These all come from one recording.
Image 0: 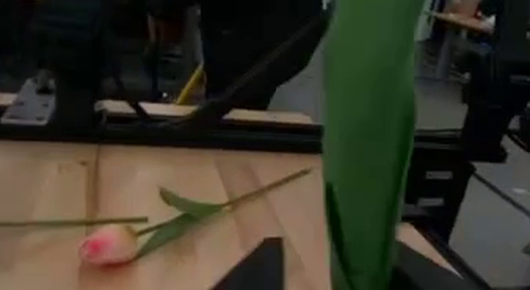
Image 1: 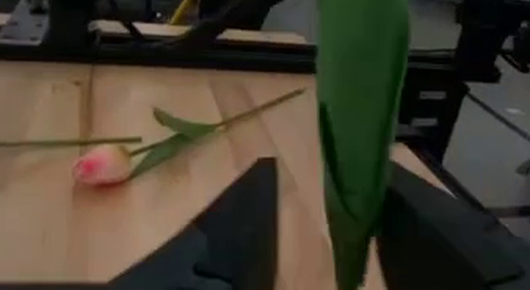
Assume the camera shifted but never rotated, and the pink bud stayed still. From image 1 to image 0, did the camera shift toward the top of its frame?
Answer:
yes
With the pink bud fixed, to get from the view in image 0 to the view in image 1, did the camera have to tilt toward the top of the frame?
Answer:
no
